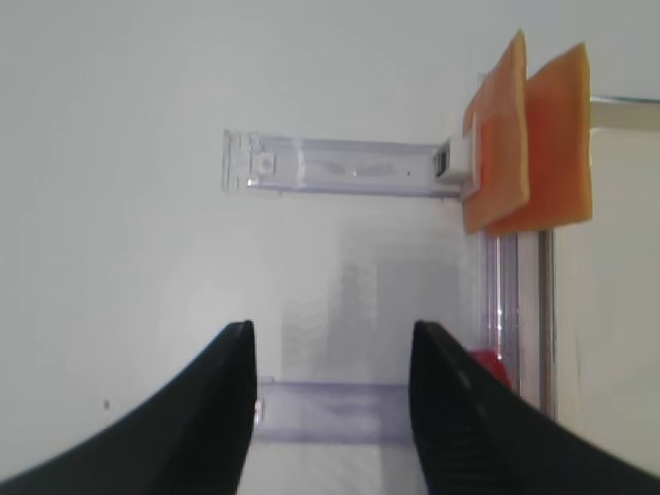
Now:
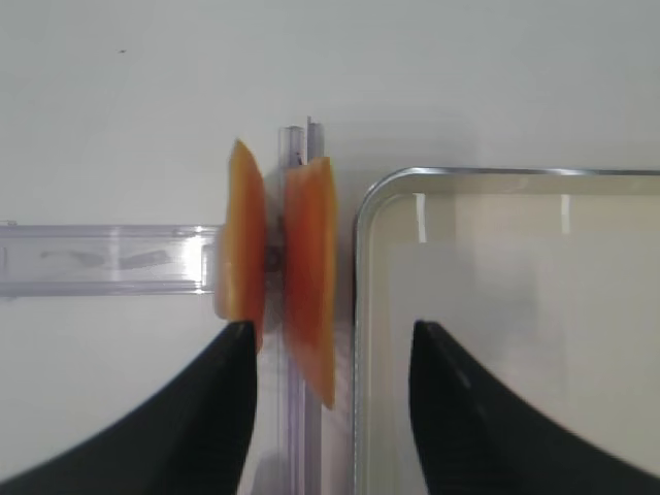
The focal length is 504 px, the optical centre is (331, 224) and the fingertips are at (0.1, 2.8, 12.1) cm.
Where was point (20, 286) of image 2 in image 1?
[285, 183]
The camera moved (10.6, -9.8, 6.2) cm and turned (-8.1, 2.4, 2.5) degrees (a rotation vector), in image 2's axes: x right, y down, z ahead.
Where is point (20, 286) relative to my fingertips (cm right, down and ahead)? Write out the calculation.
In image 1: (285, 183)
Lens distortion: small
With the camera's turn undone = (285, 183) rotated by (8.1, -2.4, -2.5) degrees = (259, 112)
Disparity in x = 259 - 20 = 239 px
Pixels from centre = 259 - 331 = -72 px
Depth = (focal length * move right - pixels from centre * move ahead) / disparity = (504 * 10.6 - (-72) * 6.2) / 239 = (5342.4 - (-446.4)) / 239 = 5788.8 / 239 = 24.2 cm
Right of the camera: about -14.8 cm
Down from the camera: about 2.9 cm
Offset = (right, down, depth) - fingertips = (-14.8, 2.9, 24.2) - (0.1, 2.8, 12.1) = (-14.9, 0.1, 12.1) cm
Would closing now pinch that exact spot? no
